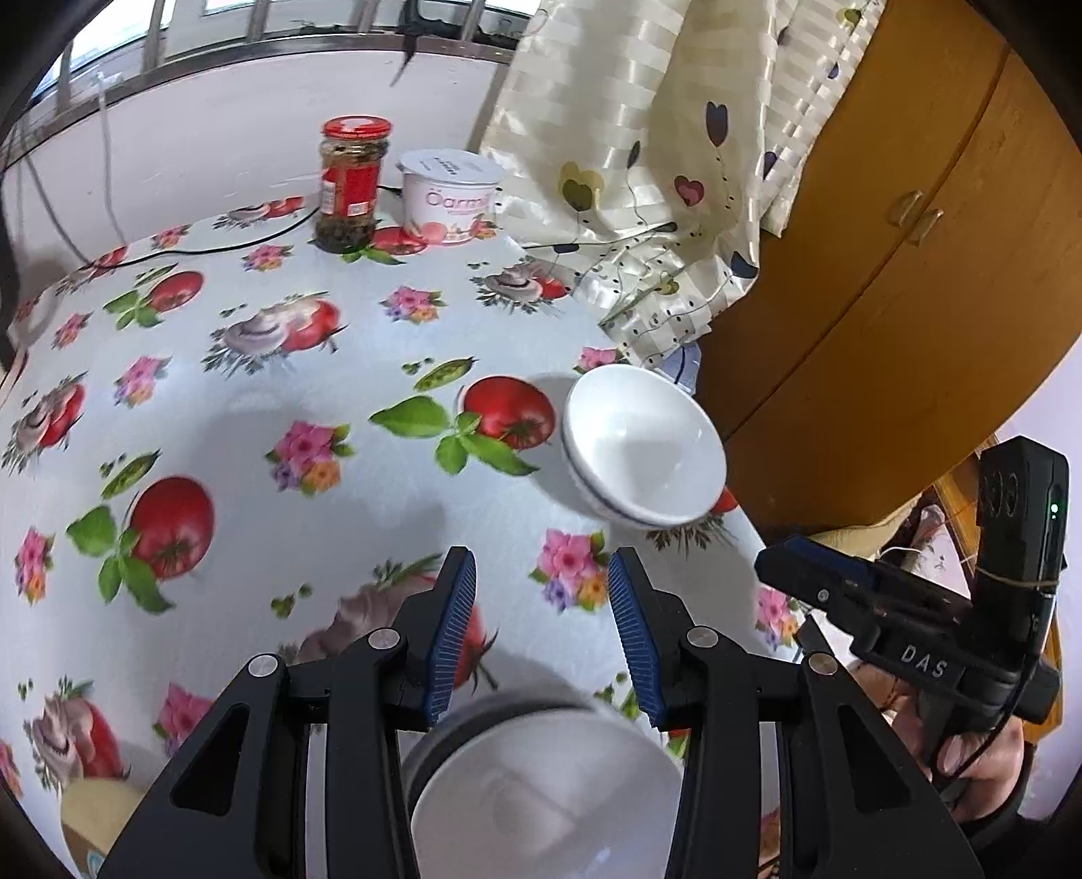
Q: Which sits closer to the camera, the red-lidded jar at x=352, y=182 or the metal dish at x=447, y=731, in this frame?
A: the metal dish
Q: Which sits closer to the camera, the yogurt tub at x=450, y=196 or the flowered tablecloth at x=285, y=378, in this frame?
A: the flowered tablecloth
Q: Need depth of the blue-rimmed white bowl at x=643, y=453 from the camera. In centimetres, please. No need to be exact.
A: about 29cm
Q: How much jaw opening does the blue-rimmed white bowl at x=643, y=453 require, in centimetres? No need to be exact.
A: about 11cm
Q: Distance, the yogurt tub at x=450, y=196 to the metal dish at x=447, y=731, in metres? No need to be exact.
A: about 0.43m
